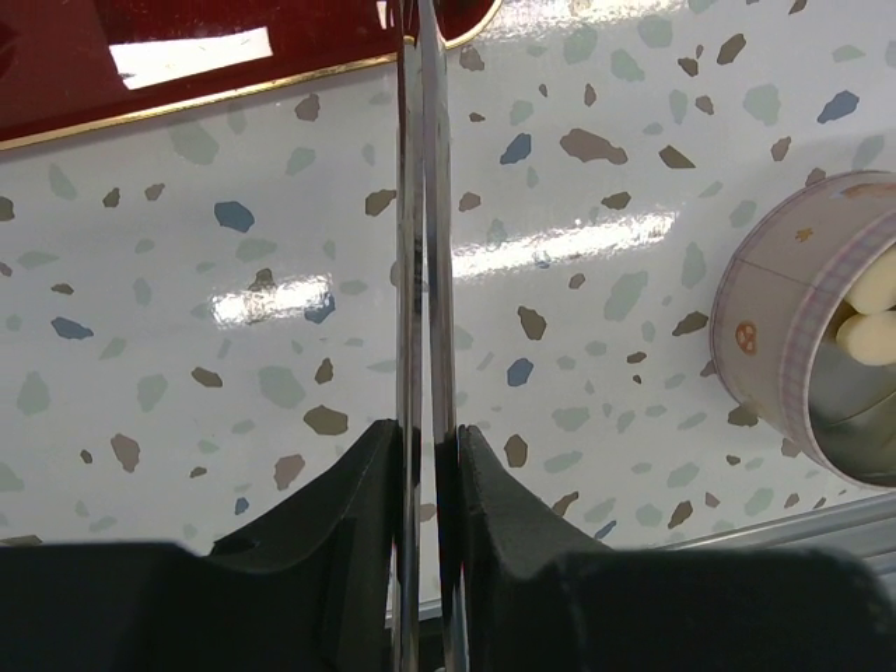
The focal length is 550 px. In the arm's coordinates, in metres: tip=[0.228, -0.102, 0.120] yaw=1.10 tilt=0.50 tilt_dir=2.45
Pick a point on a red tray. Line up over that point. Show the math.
Red tray: pixel (86, 63)
Going straight down, the gripper lands at: (408, 312)
Offset right in the picture ≈ -0.113 m
Offset up in the picture ≈ 0.099 m
Picture right, in the arm's axes = (cos(yaw), sin(yaw)) = (cos(1.10), sin(1.10)) = (0.454, 0.891)
Picture up, in the arm's axes = (-sin(yaw), cos(yaw)) = (-0.891, 0.454)
Move = offset right * picture right + offset up * picture up = -0.113 * (0.454, 0.891) + 0.099 * (-0.891, 0.454) = (-0.140, -0.056) m
New position = tip + move = (0.228, -0.102) + (-0.140, -0.056) = (0.088, -0.158) m
Distance to move = sqrt((-0.140)^2 + (-0.056)^2) = 0.151 m
Lined up already (within 0.02 m)? 0.151 >= 0.02, so no
